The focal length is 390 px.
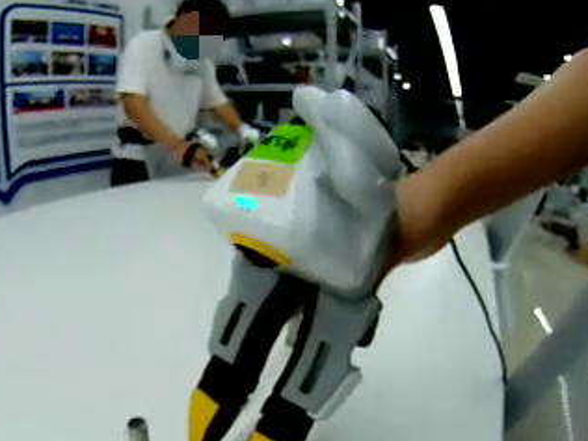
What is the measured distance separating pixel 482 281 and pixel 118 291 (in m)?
0.583

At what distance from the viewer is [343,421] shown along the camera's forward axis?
0.274 meters

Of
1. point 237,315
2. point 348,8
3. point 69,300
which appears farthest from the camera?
point 348,8

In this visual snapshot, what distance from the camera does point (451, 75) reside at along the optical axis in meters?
4.945

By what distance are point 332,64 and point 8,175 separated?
1.975 meters

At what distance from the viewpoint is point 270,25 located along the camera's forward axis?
2757mm

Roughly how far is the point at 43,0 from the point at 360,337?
8.815 ft

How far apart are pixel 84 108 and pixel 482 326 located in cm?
259.2

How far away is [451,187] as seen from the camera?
0.695ft

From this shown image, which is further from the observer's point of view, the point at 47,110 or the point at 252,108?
the point at 252,108

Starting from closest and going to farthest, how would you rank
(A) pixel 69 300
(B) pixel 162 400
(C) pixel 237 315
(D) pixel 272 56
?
1. (C) pixel 237 315
2. (B) pixel 162 400
3. (A) pixel 69 300
4. (D) pixel 272 56

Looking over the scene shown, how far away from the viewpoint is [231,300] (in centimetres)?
21.2

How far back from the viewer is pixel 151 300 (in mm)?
441

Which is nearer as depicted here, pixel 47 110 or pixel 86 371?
pixel 86 371

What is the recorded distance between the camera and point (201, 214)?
0.886 meters

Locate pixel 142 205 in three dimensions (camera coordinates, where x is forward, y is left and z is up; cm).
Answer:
(98.1, 39.0, 4.8)

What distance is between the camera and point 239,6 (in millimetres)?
2529

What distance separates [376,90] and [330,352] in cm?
370.4

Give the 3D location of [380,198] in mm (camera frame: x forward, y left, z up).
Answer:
(146, -32, 9)

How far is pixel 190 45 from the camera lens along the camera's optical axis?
135.3 centimetres

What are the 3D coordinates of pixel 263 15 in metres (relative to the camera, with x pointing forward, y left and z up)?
(2.510, 0.121, 1.446)

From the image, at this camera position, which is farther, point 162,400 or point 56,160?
point 56,160

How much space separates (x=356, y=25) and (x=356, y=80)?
1.469 ft
